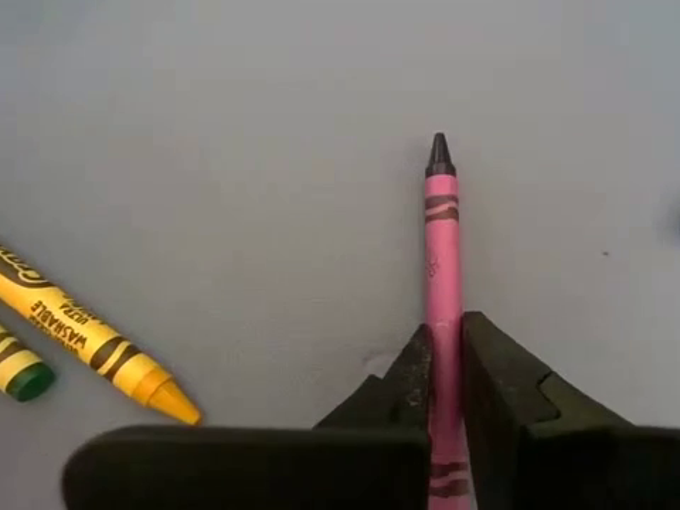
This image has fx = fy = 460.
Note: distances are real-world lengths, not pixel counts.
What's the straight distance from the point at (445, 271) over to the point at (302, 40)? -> Roughly 7.9 cm in a straight line.
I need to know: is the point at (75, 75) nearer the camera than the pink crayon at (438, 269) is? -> Nope
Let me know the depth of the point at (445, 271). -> Somewhere near 10.3 cm.
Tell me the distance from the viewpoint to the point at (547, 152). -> Roughly 12.0 cm from the viewpoint.
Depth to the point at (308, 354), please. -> Depth: 10.8 cm.
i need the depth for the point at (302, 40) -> Depth: 13.1 cm.
